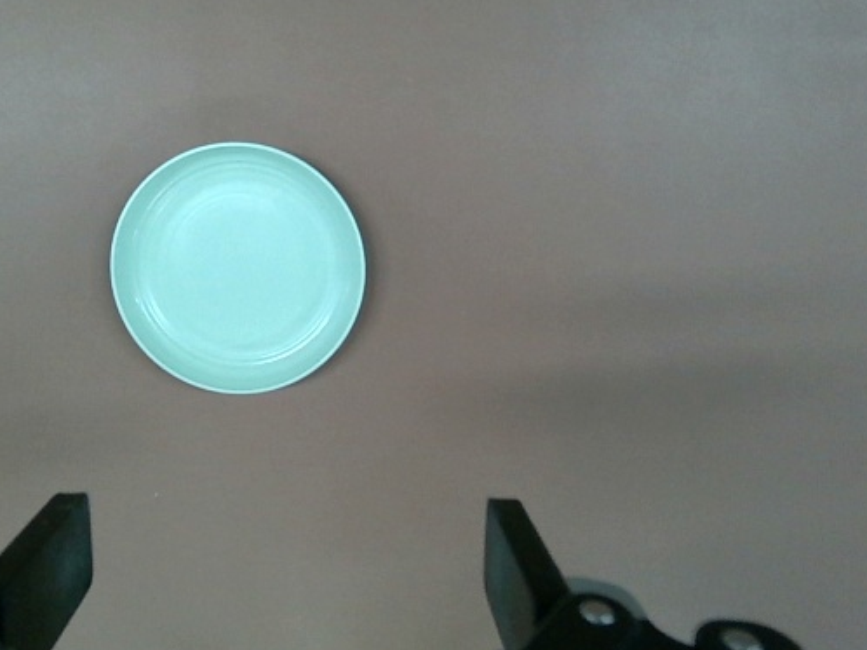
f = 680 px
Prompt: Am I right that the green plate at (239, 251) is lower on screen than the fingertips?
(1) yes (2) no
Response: 2

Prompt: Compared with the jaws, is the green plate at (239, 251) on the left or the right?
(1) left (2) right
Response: 1

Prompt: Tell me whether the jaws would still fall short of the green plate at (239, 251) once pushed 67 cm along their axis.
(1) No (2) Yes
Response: 1

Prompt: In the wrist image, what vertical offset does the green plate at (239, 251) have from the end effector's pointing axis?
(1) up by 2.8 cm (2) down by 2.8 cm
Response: 1

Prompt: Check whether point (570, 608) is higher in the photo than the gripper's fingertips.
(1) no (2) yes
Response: 1

